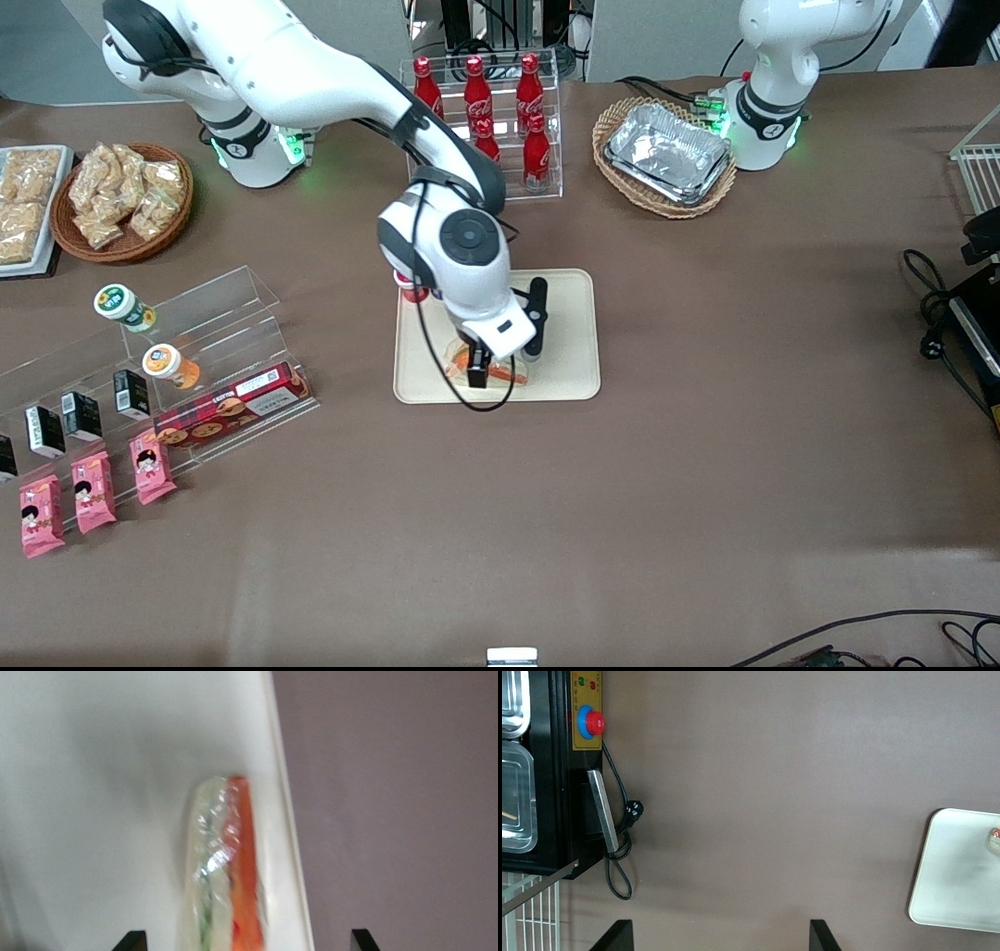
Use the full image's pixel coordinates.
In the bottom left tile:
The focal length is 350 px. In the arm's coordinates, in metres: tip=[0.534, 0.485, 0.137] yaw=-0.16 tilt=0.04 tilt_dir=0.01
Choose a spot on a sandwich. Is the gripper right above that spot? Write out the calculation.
Sandwich: pixel (221, 878)
Going straight down, the gripper lands at: (257, 859)
Offset right in the image ≈ -0.030 m
Offset up in the image ≈ -0.014 m
Image right, in the arm's axes = (cos(yaw), sin(yaw)) = (cos(-0.16), sin(-0.16)) = (0.987, -0.159)
Image up, in the arm's axes = (-sin(yaw), cos(yaw)) = (0.159, 0.987)
Move = offset right × image right + offset up × image up = -0.030 × (0.987, -0.159) + (-0.014) × (0.159, 0.987) = (-0.032, -0.009) m
Target = tip + move = (0.534, 0.485) + (-0.032, -0.009) = (0.502, 0.476) m
Length of the move = √((-0.032)² + (-0.009)²) = 0.033 m
Lined up (within 0.02 m)? 0.033 ≥ 0.02, so no
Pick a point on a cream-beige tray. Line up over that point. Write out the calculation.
Cream-beige tray: pixel (91, 760)
Going straight down, the gripper lands at: (257, 859)
Offset right in the image ≈ -0.132 m
Offset up in the image ≈ 0.084 m
Image right, in the arm's axes = (cos(yaw), sin(yaw)) = (cos(-0.16), sin(-0.16)) = (0.987, -0.159)
Image up, in the arm's axes = (-sin(yaw), cos(yaw)) = (0.159, 0.987)
Move = offset right × image right + offset up × image up = -0.132 × (0.987, -0.159) + 0.084 × (0.159, 0.987) = (-0.117, 0.104) m
Target = tip + move = (0.534, 0.485) + (-0.117, 0.104) = (0.417, 0.589) m
Length of the move = √((-0.117)² + 0.104²) = 0.157 m
Lined up already (within 0.02 m)? 0.157 ≥ 0.02, so no
